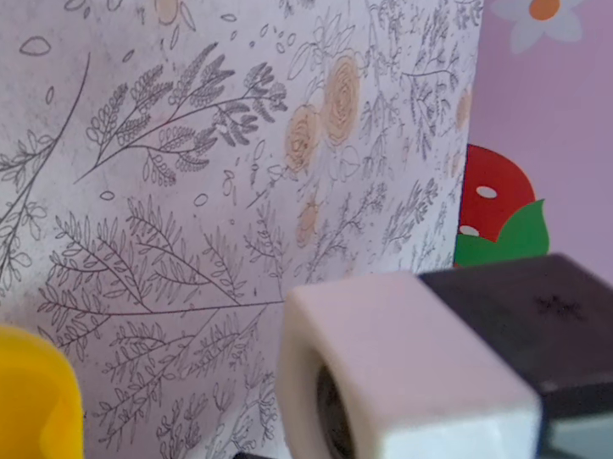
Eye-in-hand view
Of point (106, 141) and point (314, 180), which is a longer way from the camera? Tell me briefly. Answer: It's point (314, 180).
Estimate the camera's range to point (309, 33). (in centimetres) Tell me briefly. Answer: 24.6 cm or so.
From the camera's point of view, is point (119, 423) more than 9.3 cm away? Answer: yes
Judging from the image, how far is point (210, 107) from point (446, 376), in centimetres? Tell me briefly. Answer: That's roughly 13.2 cm.
